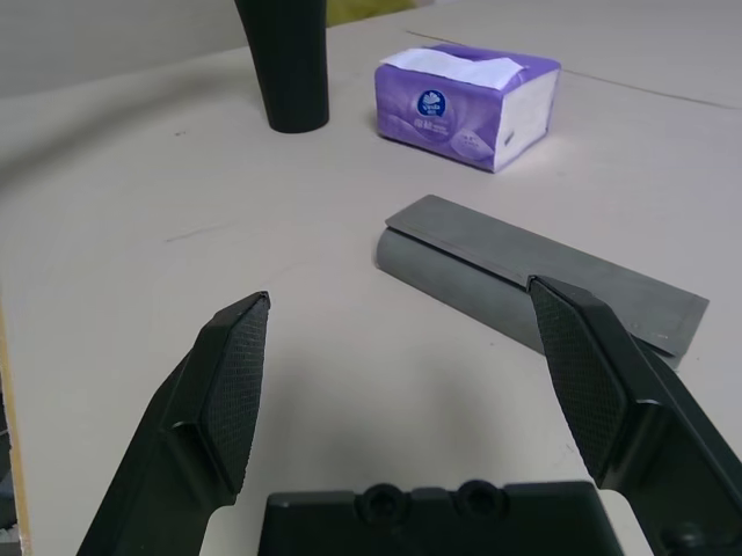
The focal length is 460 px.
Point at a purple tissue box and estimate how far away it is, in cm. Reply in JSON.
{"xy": [480, 112], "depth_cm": 33.2}
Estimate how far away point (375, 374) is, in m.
0.219
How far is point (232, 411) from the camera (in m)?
0.095
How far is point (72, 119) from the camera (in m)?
0.503
